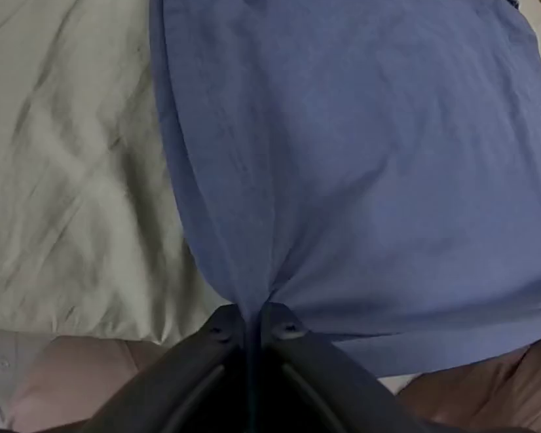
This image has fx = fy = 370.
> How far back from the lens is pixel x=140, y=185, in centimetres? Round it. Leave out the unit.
20
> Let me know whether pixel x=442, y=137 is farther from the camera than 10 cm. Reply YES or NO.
YES
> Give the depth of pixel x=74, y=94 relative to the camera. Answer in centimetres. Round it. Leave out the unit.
19
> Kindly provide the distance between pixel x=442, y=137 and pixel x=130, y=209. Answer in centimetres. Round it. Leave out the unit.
27
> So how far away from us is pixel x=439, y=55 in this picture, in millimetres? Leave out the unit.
336
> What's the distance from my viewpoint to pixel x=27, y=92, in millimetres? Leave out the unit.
177
